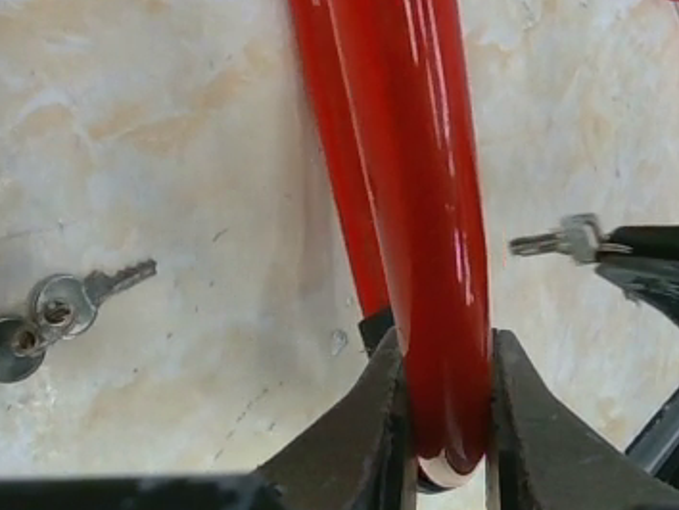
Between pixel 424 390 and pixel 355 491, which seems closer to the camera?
pixel 355 491

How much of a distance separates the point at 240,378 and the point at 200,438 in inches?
0.79

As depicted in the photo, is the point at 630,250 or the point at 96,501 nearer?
the point at 96,501

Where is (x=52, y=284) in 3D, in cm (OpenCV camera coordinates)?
(-6.5, 0.7, 18.2)

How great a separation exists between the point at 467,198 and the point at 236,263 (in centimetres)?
13.0

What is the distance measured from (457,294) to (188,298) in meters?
0.121

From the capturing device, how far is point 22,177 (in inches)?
6.92

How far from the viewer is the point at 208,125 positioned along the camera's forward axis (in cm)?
20.9

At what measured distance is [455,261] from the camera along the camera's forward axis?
0.333 feet

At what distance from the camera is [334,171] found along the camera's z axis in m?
0.225

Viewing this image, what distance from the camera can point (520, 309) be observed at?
34.2cm

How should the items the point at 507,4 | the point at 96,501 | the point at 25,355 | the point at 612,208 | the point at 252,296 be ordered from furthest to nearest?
1. the point at 612,208
2. the point at 507,4
3. the point at 252,296
4. the point at 25,355
5. the point at 96,501

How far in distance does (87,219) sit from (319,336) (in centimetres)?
8.7

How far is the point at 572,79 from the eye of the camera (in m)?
0.358

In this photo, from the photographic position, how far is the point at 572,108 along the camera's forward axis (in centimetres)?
36.1

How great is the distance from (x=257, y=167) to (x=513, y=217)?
0.482 feet

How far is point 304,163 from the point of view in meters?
0.236

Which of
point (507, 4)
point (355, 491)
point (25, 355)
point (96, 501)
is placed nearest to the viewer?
point (96, 501)

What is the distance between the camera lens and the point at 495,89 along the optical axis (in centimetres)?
30.9

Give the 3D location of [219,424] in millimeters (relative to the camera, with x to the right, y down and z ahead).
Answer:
(-34, 49, 222)

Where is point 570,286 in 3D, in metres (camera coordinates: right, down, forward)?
(0.120, 0.017, 0.378)

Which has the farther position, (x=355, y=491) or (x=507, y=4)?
(x=507, y=4)
